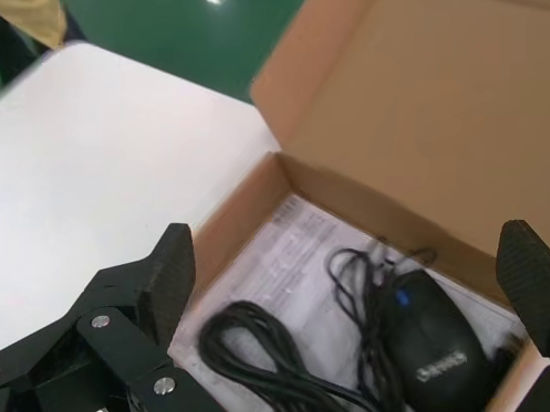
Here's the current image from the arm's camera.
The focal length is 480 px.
- the point at (411,61) z distance from camera: 32.4 cm.
- camera-to-point at (200,31) distance: 200.0 cm.
- sensor-to-point at (18,152) distance: 55.7 cm.
- the point at (18,152) distance from the point at (314,265): 38.3 cm.
- the point at (314,265) z-depth: 35.7 cm.
- point-to-point distance the point at (411,61)–the point at (362,145): 6.7 cm.
- farther one between the point at (76,144) and the point at (362,145): The point at (76,144).
